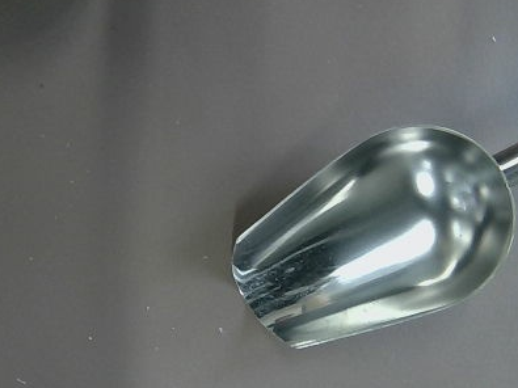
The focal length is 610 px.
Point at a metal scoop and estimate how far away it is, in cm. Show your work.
Location: (399, 230)
Edges: (422, 127), (472, 291)
Span in the image = √((472 - 422)² + (291 - 127)²) = 171 px
True span ≈ 8.8 cm
Depth = focal length · true span / span in the image = 610 · 8.8 / 171 = 31.4 cm
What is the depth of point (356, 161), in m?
0.31
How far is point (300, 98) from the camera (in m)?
0.34
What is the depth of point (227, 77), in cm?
33.8
